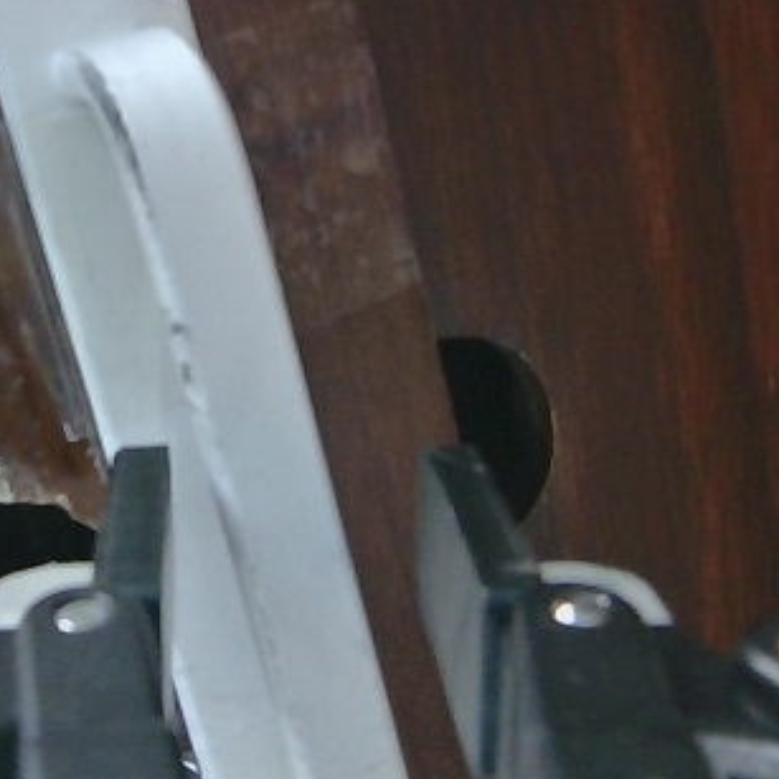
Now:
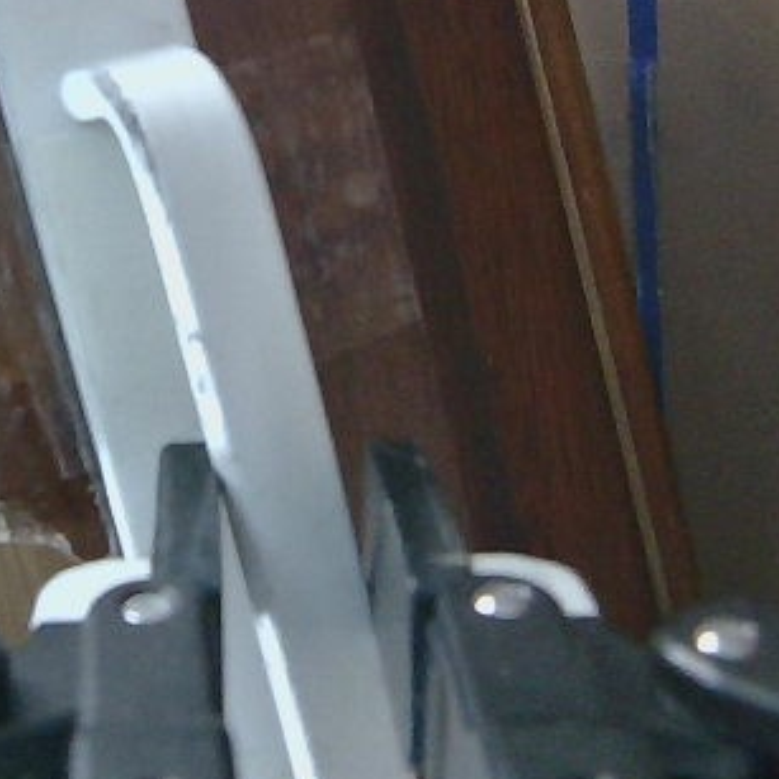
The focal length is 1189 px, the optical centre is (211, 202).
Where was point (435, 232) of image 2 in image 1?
[709, 207]
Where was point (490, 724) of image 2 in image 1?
on the gripper
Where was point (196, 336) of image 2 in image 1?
moved
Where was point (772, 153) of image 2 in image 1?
out of view
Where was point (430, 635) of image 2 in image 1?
on the gripper
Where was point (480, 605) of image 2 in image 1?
on the gripper
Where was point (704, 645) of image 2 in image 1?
on the gripper
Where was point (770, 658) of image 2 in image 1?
on the gripper
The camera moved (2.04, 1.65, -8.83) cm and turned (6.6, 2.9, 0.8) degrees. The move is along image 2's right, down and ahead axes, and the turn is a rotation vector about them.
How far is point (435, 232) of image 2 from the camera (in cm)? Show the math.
Same point in image 1: (709, 207)
Lens distortion: small
With the camera's turn undone = (709, 207) rotated by (-6.6, -2.9, -0.8) degrees = (644, 337)
Disparity in x = 644 - 435 = 209 px
Pixels from centre = 644 - 211 = 433 px
Depth = (focal length × move right - pixels from centre × move ahead) / disparity = (1189 × 2.04 - 433 × (-8.83)) / 209 = (2425.56 - (-3823.39)) / 209 = 6248.95 / 209 = 29.9 cm
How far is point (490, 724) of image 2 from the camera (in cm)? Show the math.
Same point in image 1: it moves with the camera, so can't triangulate
Estimated depth ≈ 8.9 cm
